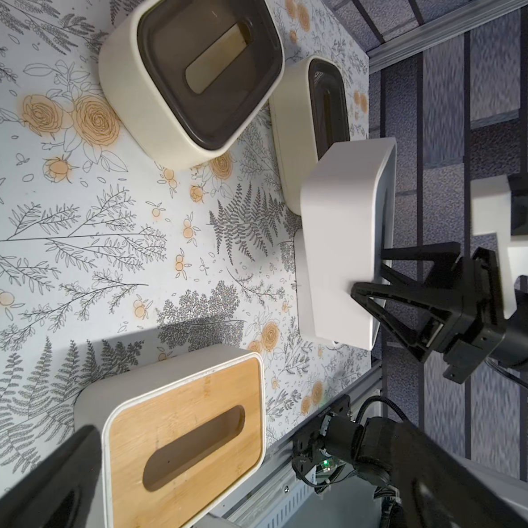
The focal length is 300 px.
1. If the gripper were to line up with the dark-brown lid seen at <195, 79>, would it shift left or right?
left
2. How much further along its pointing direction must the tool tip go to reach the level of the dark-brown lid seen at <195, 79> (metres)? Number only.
0.239
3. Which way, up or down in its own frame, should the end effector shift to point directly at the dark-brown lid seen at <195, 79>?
up
